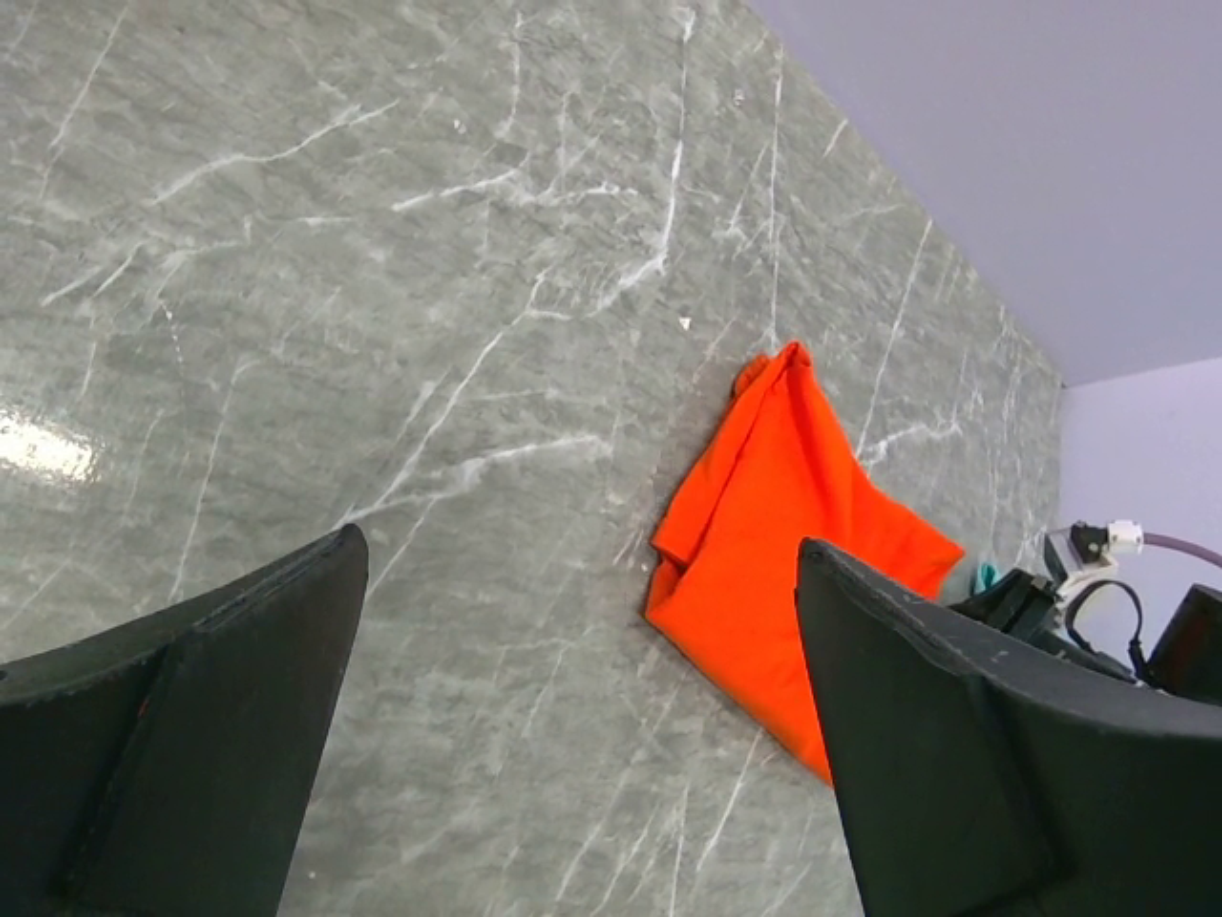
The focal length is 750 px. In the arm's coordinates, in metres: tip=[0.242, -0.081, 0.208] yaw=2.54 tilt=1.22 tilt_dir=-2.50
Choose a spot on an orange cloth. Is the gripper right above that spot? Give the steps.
Orange cloth: at (778, 478)
Going straight down, the gripper lands at: (263, 584)
Error right in the picture ≈ 0.297 m
Error up in the picture ≈ 0.079 m
Picture right, in the arm's axes = (cos(yaw), sin(yaw)) = (cos(2.54), sin(2.54)) = (-0.824, 0.566)
Picture up, in the arm's axes = (-sin(yaw), cos(yaw)) = (-0.566, -0.824)
Move = error right × picture right + error up × picture up = 0.297 × (-0.824, 0.566) + 0.079 × (-0.566, -0.824) = (-0.289, 0.103) m
New position = tip + move = (0.242, -0.081) + (-0.289, 0.103) = (-0.047, 0.022) m
Length of the move = √((-0.289)² + 0.103²) = 0.307 m
Lined up (within 0.02 m)? 0.307 ≥ 0.02, so no
